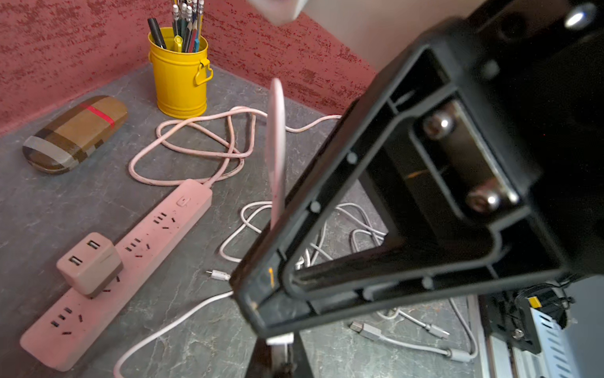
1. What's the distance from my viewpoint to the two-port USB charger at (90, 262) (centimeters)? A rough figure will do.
About 22 centimeters.
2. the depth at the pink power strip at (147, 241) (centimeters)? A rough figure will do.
The camera is 29 centimeters from the pink power strip at (147, 241).
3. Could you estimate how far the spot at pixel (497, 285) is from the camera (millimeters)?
The camera is 71 millimeters from the spot at pixel (497, 285).
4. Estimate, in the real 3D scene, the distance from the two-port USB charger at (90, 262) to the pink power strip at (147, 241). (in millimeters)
Estimated: 74 millimeters.
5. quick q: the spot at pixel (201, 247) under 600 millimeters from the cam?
yes
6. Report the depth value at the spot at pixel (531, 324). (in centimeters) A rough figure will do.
About 39 centimeters.
